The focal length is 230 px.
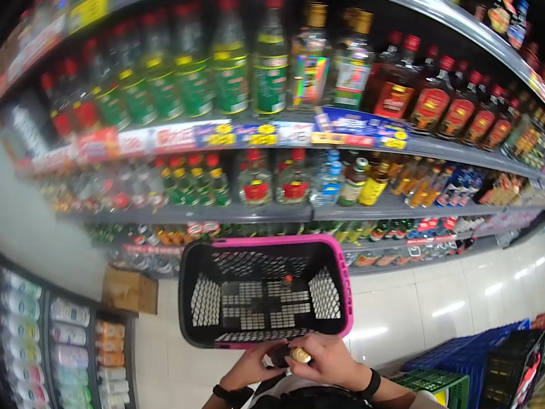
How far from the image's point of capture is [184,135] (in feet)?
1.429

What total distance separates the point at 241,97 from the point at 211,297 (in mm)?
821

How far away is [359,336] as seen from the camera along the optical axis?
125.9 centimetres

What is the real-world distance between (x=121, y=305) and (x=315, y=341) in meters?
1.200

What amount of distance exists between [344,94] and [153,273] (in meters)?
1.304

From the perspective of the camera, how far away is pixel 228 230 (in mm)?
984

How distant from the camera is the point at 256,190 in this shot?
0.653 metres

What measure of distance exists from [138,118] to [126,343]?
1.342m

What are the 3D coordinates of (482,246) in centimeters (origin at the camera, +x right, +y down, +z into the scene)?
(171.4, 35.0, 121.2)

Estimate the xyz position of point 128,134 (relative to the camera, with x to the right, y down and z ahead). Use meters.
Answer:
(-0.331, -0.157, 0.416)

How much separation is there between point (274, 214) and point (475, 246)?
1733mm

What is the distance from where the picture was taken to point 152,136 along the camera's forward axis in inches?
16.68

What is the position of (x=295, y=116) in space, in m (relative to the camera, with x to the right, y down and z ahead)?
(0.049, -0.200, 0.481)

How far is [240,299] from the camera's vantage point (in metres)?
1.048

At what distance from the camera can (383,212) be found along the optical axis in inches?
30.47

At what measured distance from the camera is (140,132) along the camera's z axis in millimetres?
420

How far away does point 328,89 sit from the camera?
424 millimetres

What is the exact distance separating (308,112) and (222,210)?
0.426 meters
